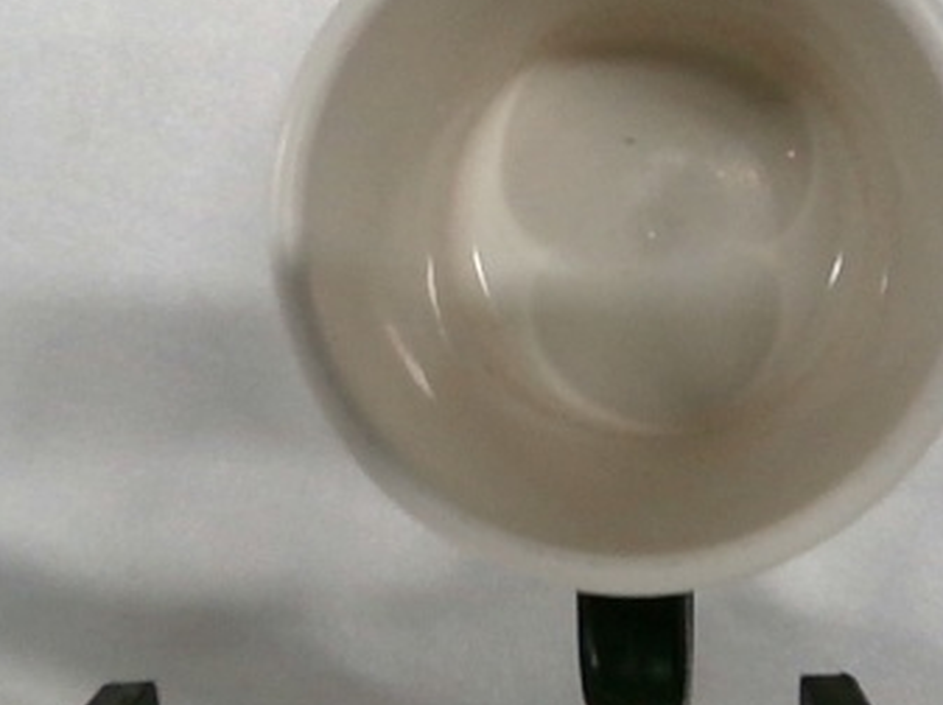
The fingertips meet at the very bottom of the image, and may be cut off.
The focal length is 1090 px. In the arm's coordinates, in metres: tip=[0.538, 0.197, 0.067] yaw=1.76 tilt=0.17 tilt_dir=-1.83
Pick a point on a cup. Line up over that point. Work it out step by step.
Cup: at (639, 183)
Spot straight below the gripper: (545, 579)
Offset right in the picture ≈ 0.020 m
Offset up in the picture ≈ 0.081 m
Picture right, in the arm's axes = (cos(yaw), sin(yaw)) = (cos(1.76), sin(1.76)) = (-0.188, 0.982)
Picture up, in the arm's axes = (-sin(yaw), cos(yaw)) = (-0.982, -0.188)
Move = offset right × picture right + offset up × picture up = 0.020 × (-0.188, 0.982) + 0.081 × (-0.982, -0.188) = (-0.083, 0.004) m
Target = tip + move = (0.538, 0.197) + (-0.083, 0.004) = (0.455, 0.201) m
Length of the move = √((-0.083)² + 0.004²) = 0.083 m
Lined up already (within 0.02 m)? 0.083 ≥ 0.02, so no
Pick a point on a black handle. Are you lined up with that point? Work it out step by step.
Black handle: at (633, 633)
Spot straight below the gripper: (545, 579)
Offset right in the picture ≈ 0.022 m
Offset up in the picture ≈ 0.007 m, ignoring height (the point only appears below the landing spot because of the viewpoint)
Picture right, in the arm's axes = (cos(yaw), sin(yaw)) = (cos(1.76), sin(1.76)) = (-0.188, 0.982)
Picture up, in the arm's axes = (-sin(yaw), cos(yaw)) = (-0.982, -0.188)
Move = offset right × picture right + offset up × picture up = 0.022 × (-0.188, 0.982) + 0.007 × (-0.982, -0.188) = (-0.011, 0.020) m
Target = tip + move = (0.538, 0.197) + (-0.011, 0.020) = (0.527, 0.217) m
Length of the move = √((-0.011)² + 0.020²) = 0.023 m
Lined up (within 0.02 m)? 0.023 ≥ 0.02, so no
